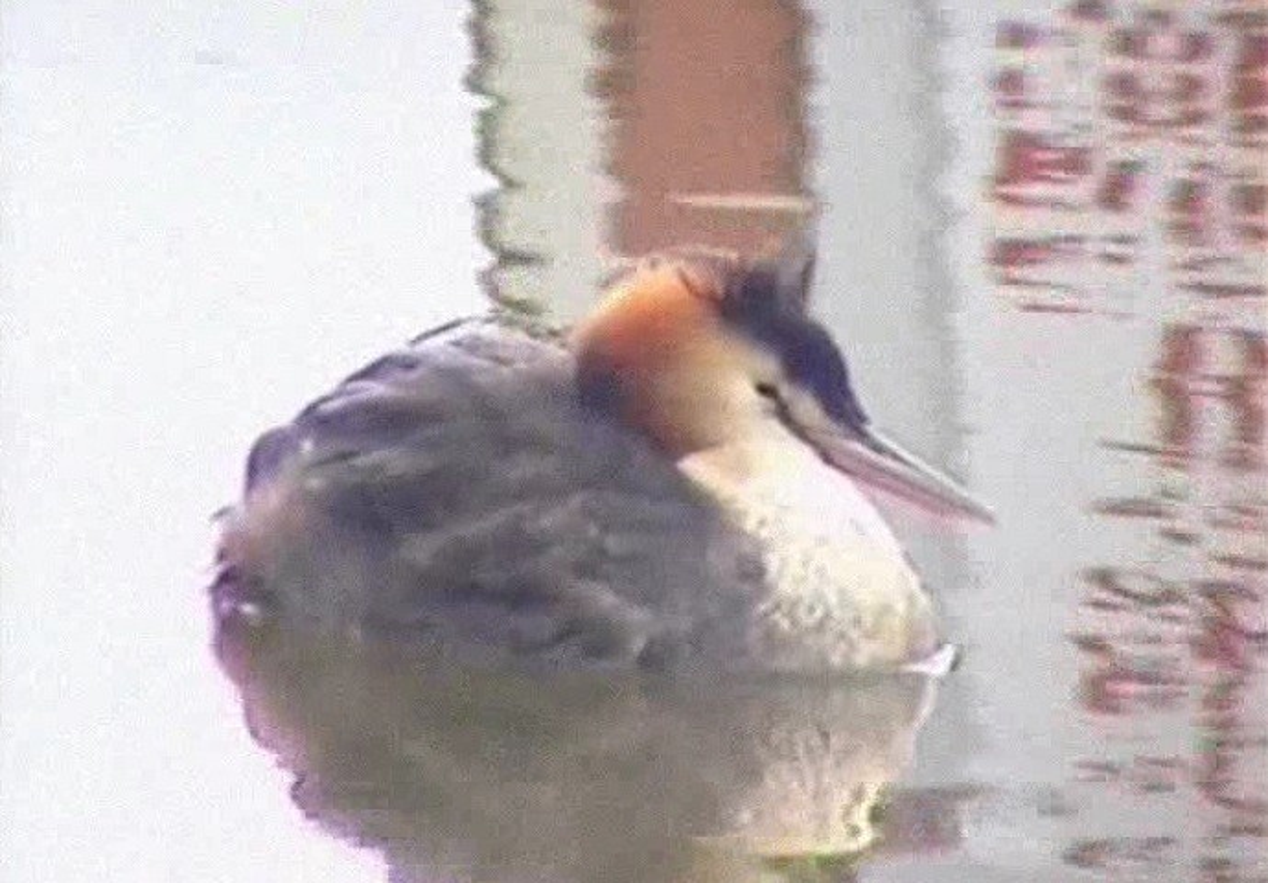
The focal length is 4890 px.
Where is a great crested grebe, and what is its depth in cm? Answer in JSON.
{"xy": [599, 490], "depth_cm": 177.5}
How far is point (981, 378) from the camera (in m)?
1.941
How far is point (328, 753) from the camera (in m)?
1.759
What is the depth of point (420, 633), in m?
1.772
